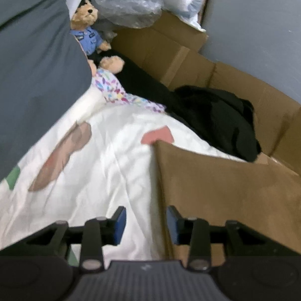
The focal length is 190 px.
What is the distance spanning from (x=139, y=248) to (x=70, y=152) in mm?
212

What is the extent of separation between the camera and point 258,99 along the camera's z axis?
48.8cm

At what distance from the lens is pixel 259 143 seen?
516mm

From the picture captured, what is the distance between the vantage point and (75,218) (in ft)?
0.887

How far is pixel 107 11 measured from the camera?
1.267 feet

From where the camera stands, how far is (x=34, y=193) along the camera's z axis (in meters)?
0.280

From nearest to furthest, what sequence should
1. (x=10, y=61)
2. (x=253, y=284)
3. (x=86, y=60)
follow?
1. (x=253, y=284)
2. (x=10, y=61)
3. (x=86, y=60)

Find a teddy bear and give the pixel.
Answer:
(86, 24)

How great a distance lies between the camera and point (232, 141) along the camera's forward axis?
46.5cm

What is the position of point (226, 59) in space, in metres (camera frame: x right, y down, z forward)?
(0.241, -0.296, 0.493)

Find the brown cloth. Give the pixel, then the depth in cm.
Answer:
[234,190], 35.7 cm

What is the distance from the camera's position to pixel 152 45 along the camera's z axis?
51.1cm

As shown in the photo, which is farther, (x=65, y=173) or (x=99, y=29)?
(x=99, y=29)

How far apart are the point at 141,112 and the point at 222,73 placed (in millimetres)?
299

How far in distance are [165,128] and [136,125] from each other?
0.067 metres

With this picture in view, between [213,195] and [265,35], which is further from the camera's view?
[265,35]

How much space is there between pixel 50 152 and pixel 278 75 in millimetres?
658

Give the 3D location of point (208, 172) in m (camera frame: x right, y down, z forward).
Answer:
(0.124, 0.045, 0.372)

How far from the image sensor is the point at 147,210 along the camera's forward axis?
0.302 m

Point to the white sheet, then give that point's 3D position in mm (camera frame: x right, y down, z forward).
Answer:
(107, 165), at (-78, 27, 324)
